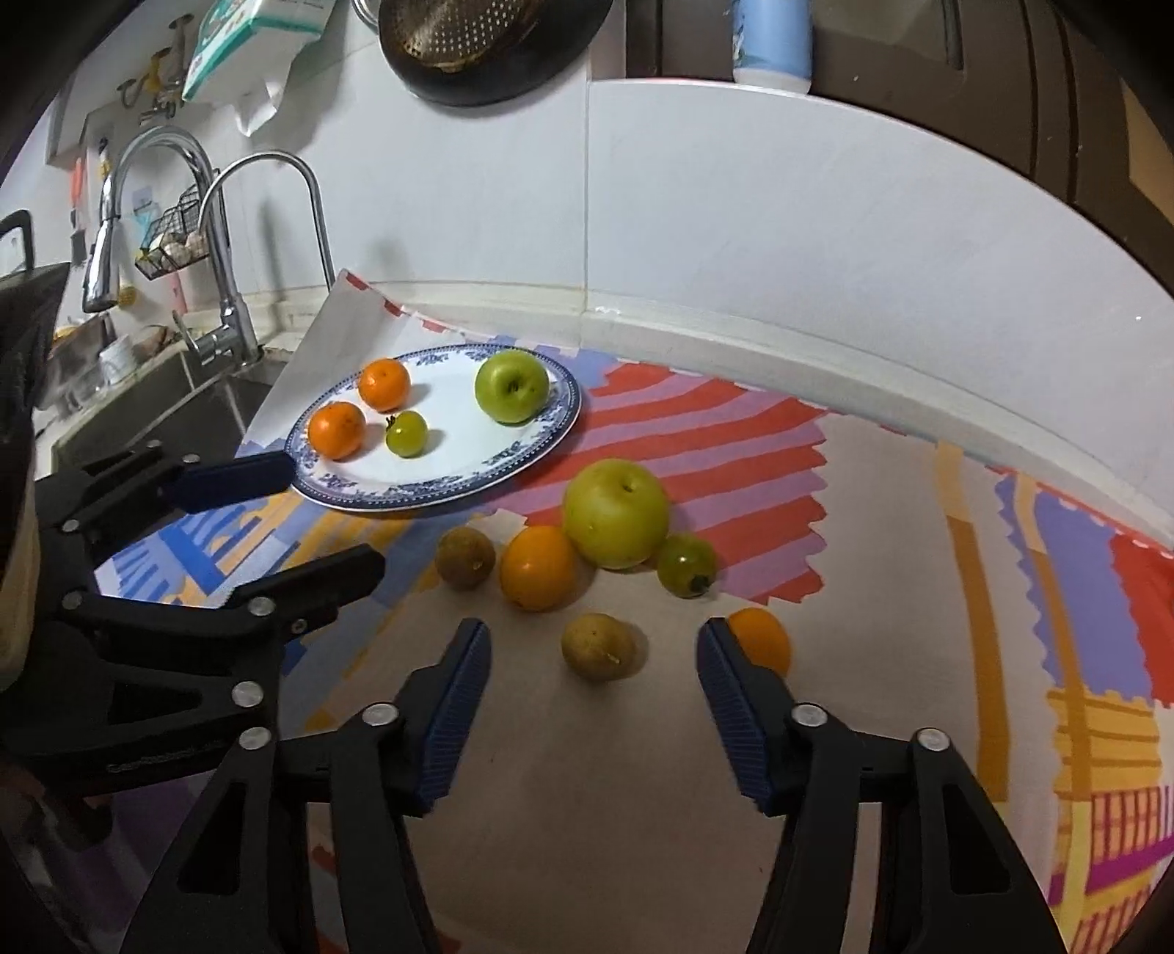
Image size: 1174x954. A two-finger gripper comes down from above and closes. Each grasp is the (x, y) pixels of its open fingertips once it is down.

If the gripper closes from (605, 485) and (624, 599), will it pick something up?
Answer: Yes

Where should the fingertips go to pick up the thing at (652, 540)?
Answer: [[547, 522], [730, 590]]

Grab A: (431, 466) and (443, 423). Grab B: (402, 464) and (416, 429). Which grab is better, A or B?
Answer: B

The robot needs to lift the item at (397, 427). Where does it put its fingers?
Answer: [[386, 475], [440, 421]]

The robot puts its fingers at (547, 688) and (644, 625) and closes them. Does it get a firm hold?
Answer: Yes

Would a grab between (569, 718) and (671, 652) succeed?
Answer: No

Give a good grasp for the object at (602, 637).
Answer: [[534, 658], [660, 652]]

